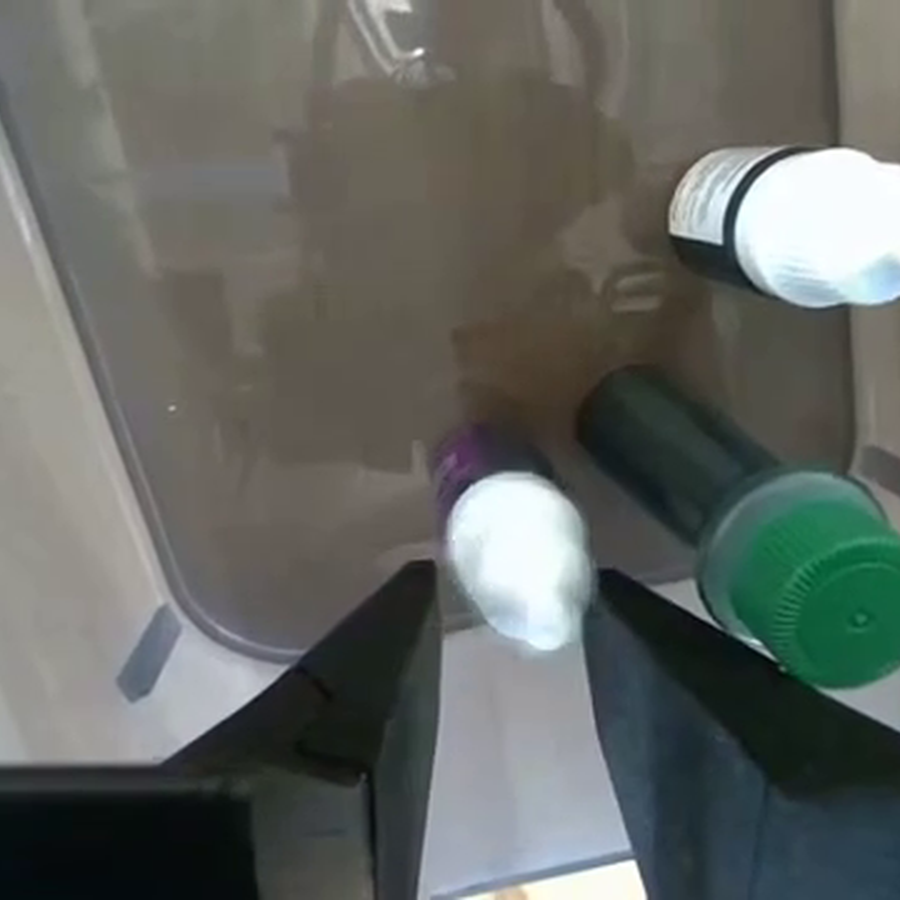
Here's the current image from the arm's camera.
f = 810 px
If the small bottles @ column 808, row 223 were exchanged with the white-capped bottle @ column 513, row 543, would the small bottles @ column 808, row 223 have to travel leftward in the camera's view?
Answer:
Yes
Ranking the objects by how close they appear to the image's bottom edge, closest first, does the white-capped bottle @ column 513, row 543 rank above the small bottles @ column 808, row 223?
Answer:
Yes
Tallying items from right to left across the image, does the small bottles @ column 808, row 223 get tallied before the white-capped bottle @ column 513, row 543?
Answer:
Yes
